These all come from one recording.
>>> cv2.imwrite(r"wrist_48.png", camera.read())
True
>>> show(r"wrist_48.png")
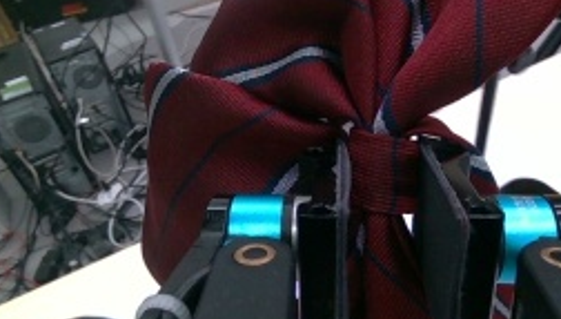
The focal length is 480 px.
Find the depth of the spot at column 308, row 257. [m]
0.081 m
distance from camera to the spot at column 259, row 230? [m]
0.084 m
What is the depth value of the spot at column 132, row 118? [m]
1.747 m
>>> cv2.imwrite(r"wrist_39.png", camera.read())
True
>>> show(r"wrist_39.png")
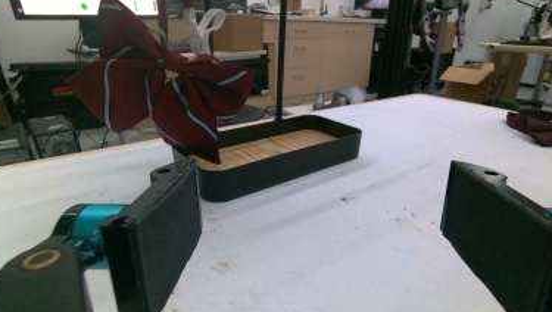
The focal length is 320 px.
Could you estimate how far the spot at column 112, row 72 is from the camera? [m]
0.265 m
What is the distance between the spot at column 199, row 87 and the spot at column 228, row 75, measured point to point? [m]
0.030 m
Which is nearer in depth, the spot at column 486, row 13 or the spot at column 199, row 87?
the spot at column 199, row 87
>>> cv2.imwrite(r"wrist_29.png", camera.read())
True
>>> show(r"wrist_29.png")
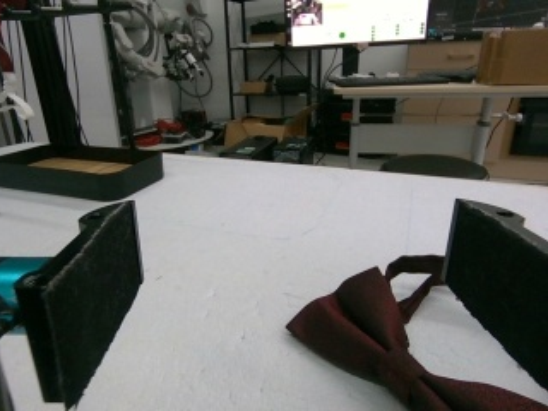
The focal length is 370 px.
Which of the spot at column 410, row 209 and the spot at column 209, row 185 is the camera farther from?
the spot at column 209, row 185
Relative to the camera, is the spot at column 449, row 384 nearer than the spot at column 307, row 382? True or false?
true
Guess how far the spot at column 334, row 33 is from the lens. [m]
1.648 m
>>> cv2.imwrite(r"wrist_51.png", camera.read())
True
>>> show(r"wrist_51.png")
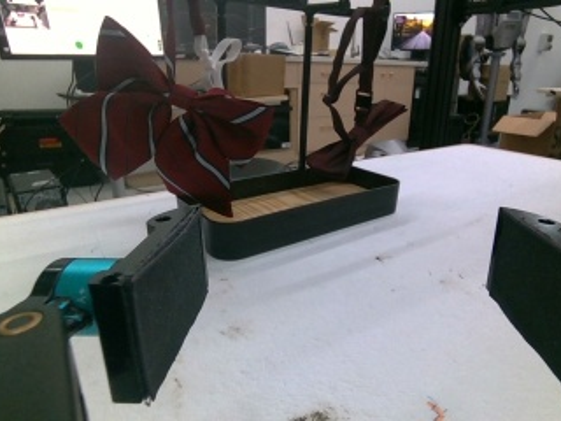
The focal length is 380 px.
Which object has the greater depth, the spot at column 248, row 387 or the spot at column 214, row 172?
the spot at column 214, row 172
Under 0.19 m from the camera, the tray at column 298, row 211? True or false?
false
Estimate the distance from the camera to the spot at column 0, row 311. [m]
0.233 m
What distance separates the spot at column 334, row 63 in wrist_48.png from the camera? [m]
0.102 m
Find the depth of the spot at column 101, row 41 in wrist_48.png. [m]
2.357 m
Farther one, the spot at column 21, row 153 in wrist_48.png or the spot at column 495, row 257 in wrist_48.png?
the spot at column 21, row 153 in wrist_48.png
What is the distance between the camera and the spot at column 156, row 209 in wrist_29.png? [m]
0.352 m
